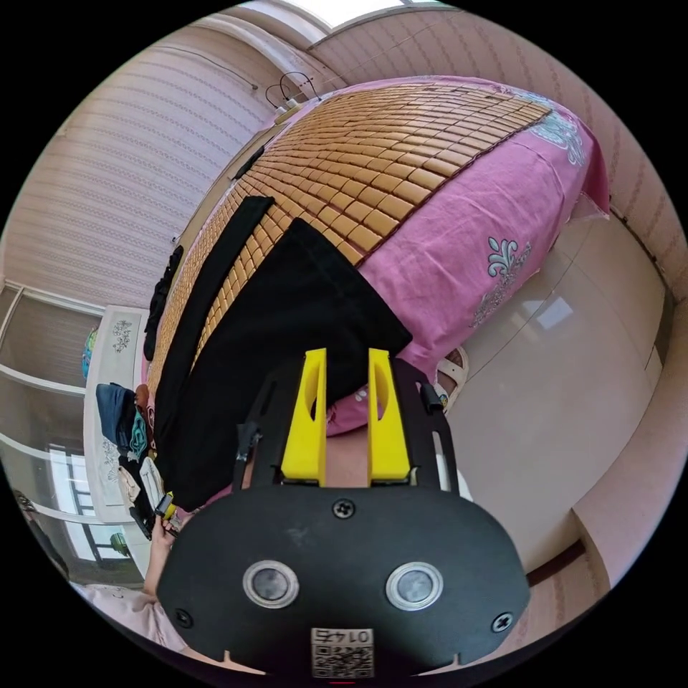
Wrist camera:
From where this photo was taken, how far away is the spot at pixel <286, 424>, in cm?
Somewhere near 7.3 centimetres.
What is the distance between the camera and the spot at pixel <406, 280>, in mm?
The depth is 169 millimetres.
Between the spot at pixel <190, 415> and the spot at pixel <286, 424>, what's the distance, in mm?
Close to 470 millimetres.
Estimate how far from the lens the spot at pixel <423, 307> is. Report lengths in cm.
Its depth is about 17.2 centimetres.
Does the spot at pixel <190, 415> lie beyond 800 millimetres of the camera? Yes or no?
no
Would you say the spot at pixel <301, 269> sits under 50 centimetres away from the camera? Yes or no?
yes
